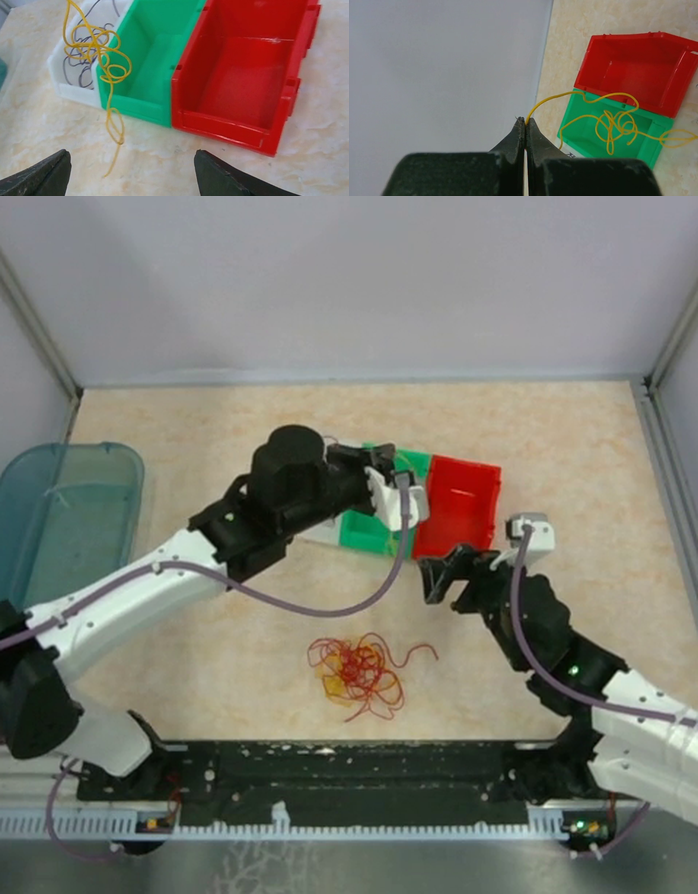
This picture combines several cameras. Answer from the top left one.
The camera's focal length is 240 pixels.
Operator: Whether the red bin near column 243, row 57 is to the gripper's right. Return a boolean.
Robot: true
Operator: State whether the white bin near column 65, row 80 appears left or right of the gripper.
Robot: left
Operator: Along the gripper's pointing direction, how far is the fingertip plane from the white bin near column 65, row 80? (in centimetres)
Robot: 25.0 cm
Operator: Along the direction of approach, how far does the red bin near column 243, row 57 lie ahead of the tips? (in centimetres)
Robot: 20.0 cm
